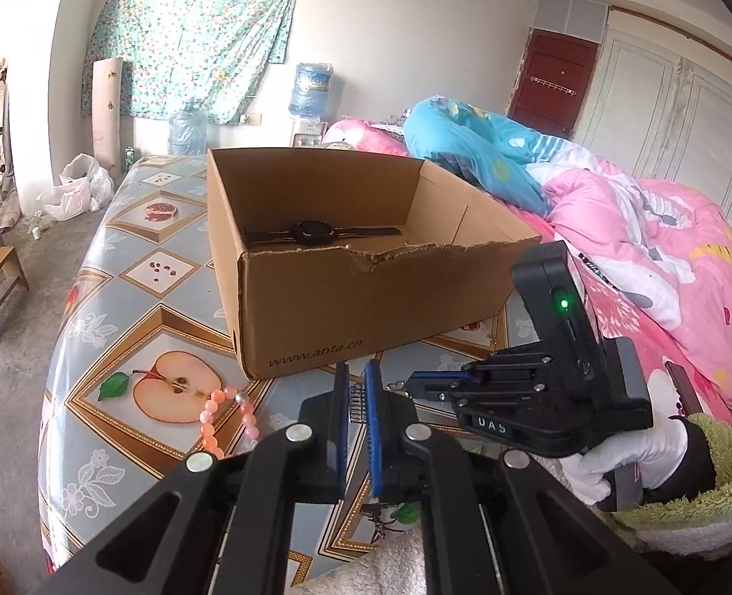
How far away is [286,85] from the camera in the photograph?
1753mm

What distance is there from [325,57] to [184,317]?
2.24m

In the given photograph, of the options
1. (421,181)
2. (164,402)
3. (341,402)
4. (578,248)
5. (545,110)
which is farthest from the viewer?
(545,110)

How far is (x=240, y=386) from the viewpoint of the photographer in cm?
21.7

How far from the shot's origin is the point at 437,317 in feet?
0.95

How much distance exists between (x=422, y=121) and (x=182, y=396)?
2.316 feet

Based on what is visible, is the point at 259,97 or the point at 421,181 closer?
the point at 421,181

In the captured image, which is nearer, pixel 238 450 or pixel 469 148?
pixel 238 450

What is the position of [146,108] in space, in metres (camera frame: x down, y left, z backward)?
(-1.222, 1.389, -1.387)

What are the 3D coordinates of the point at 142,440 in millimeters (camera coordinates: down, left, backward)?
(96, 147, -155)

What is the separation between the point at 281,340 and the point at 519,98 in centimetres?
338.7

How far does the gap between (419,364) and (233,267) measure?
0.18 metres

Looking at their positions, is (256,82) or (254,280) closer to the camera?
(254,280)

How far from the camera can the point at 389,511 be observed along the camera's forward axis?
0.17 m

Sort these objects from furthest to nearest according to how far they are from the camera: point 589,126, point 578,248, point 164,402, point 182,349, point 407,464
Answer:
point 589,126 → point 578,248 → point 182,349 → point 164,402 → point 407,464

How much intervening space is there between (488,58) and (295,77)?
1812 millimetres

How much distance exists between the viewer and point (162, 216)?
1.175ft

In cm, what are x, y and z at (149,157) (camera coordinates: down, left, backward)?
(-31.6, 48.1, -53.5)

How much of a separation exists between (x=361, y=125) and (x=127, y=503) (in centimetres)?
104.2

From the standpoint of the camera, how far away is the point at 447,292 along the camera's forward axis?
0.27 m

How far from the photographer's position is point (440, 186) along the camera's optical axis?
0.41 meters

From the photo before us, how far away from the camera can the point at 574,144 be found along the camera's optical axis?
2.493 feet

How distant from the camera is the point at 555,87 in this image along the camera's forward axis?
2.09 m
